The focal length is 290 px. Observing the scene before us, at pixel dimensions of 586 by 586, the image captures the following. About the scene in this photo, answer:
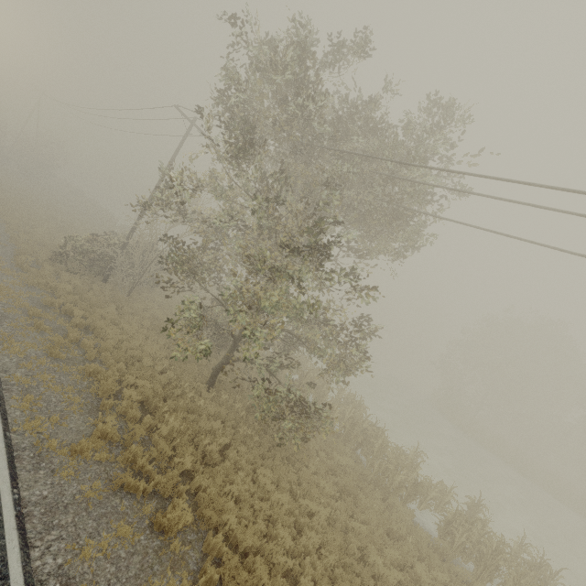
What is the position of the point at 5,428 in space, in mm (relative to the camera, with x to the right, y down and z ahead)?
(-6934, 3263, 7078)

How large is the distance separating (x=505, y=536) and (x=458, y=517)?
8078mm

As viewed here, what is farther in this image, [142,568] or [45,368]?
[45,368]

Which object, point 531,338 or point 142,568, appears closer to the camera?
point 142,568

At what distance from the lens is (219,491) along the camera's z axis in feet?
28.2

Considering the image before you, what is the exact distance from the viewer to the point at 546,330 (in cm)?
3369

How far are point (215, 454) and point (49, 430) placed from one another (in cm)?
460

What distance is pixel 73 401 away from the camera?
9.00 metres

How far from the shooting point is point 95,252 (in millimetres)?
18438

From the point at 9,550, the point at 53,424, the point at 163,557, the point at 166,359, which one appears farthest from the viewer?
the point at 166,359

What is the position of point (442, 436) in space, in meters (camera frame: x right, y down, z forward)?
(13.88, 13.29, 27.17)

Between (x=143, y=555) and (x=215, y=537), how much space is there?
161cm

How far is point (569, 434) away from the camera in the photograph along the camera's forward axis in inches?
1163

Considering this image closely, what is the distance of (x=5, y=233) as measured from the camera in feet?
62.1

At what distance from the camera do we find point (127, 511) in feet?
22.3

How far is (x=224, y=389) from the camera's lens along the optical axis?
47.7 feet

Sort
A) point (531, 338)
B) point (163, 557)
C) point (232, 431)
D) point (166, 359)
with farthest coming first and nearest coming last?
point (531, 338) > point (166, 359) > point (232, 431) > point (163, 557)

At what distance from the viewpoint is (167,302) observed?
21312mm

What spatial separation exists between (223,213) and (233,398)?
831cm

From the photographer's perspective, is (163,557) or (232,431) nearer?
(163,557)
